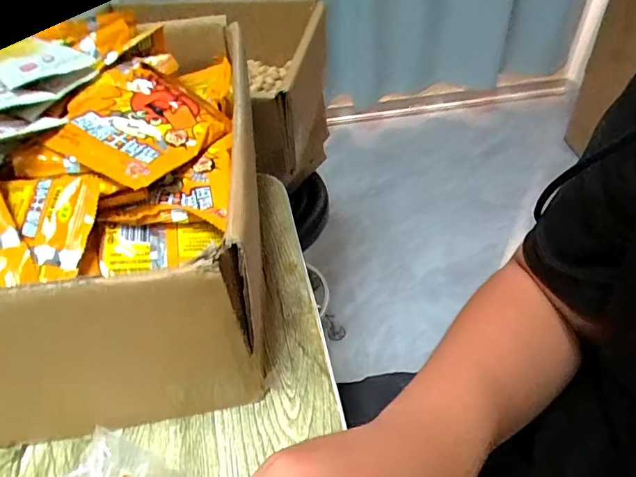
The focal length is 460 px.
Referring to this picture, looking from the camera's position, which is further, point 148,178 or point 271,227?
point 271,227

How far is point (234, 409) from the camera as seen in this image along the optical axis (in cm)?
34.7

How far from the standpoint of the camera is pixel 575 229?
0.30 m

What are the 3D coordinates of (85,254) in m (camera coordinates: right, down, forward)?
(-0.151, 0.010, 0.298)

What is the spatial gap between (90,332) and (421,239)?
1332mm

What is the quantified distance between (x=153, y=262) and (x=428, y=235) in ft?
4.25

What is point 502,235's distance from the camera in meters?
1.49

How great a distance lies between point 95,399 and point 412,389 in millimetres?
209

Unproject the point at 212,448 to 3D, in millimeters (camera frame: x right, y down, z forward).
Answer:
(-75, 150, 328)

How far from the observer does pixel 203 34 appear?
53.3 centimetres

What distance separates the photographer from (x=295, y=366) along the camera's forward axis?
0.37 meters

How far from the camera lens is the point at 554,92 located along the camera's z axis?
2125 mm

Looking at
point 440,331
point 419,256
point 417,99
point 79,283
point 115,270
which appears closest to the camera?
point 79,283

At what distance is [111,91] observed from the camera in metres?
0.36

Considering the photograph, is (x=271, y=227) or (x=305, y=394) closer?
(x=305, y=394)

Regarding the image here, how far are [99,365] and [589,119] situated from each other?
1711 millimetres

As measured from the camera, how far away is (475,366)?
0.29 m

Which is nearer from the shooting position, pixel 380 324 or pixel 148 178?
pixel 148 178

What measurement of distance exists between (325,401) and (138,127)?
249 millimetres

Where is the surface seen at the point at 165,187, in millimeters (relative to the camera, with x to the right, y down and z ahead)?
(-112, -38, 338)

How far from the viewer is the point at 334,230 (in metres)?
1.56

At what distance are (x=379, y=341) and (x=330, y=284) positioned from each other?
243mm

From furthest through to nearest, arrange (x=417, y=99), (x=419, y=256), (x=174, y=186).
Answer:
1. (x=417, y=99)
2. (x=419, y=256)
3. (x=174, y=186)
